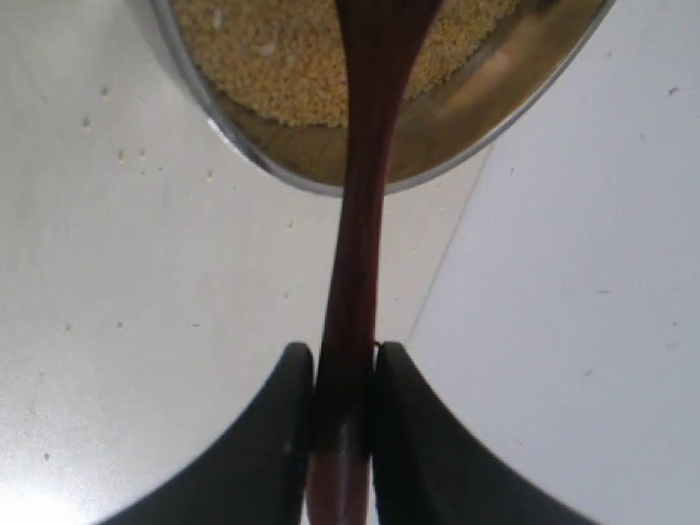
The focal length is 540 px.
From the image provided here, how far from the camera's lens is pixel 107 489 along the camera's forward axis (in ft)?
0.87

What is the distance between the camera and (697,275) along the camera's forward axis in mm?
237

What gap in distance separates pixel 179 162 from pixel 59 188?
3.6 centimetres

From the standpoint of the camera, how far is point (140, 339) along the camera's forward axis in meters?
0.21

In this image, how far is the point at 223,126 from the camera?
0.09 meters

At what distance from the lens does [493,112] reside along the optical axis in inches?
6.08

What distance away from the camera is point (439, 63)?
0.503 feet

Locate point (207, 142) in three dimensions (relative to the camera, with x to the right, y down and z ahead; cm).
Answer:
(-4.7, -3.9, 17.6)

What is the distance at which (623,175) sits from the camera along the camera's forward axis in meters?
0.25

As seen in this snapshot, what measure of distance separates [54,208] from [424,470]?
13.4 centimetres

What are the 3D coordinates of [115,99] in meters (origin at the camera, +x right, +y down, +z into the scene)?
(-0.064, -0.045, 0.148)

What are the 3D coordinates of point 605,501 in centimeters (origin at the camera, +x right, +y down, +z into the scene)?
(14.0, 13.0, 30.7)

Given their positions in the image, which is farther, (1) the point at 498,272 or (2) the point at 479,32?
(1) the point at 498,272

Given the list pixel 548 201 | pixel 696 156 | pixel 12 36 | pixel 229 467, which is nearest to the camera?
pixel 229 467

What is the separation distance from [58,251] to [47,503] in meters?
0.14

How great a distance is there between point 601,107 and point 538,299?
108 millimetres

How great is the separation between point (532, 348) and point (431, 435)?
252 millimetres

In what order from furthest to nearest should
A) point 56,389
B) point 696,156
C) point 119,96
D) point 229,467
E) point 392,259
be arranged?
point 392,259 > point 696,156 > point 56,389 > point 119,96 > point 229,467

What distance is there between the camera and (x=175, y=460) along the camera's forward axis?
0.954 feet

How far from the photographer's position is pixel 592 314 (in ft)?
0.92

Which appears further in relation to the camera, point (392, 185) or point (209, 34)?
point (392, 185)

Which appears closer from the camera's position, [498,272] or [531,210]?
[531,210]

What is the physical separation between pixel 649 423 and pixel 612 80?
0.543 ft
